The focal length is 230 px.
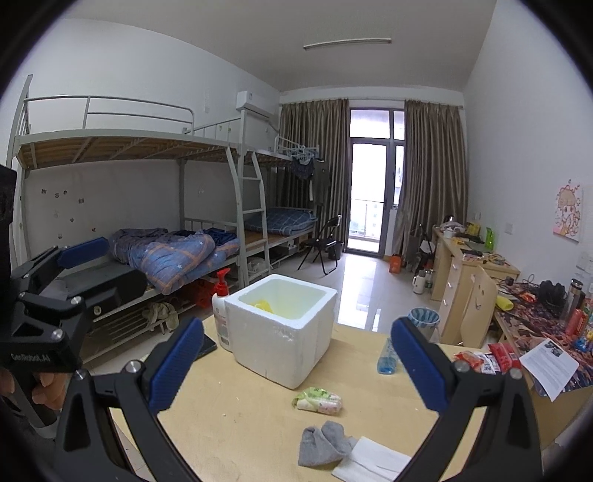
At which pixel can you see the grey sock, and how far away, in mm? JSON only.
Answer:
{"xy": [321, 442], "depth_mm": 246}

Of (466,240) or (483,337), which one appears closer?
(483,337)

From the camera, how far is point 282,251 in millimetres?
3307

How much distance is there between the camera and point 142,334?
4.612 feet

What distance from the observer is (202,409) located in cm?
31.6

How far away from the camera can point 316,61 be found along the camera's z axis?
8.137 feet

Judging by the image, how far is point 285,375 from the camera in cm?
38.5

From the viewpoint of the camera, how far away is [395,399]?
35.3 cm

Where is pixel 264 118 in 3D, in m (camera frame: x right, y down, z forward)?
(-0.569, -2.336, 3.451)

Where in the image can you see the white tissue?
(374, 463)

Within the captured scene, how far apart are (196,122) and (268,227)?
5.897 ft

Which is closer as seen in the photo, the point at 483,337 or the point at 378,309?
the point at 483,337

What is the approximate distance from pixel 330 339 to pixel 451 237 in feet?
7.50

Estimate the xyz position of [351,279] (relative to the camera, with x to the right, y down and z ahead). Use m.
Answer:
(0.694, 0.341, 2.812)

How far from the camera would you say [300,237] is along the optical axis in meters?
3.52

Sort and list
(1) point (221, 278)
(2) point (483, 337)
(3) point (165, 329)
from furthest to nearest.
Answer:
(3) point (165, 329) → (2) point (483, 337) → (1) point (221, 278)

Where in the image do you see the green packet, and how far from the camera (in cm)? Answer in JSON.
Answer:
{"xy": [318, 399], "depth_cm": 34.0}

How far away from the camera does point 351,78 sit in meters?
2.86

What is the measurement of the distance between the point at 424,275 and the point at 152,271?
269.7 cm

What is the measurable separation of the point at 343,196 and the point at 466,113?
2.64 metres
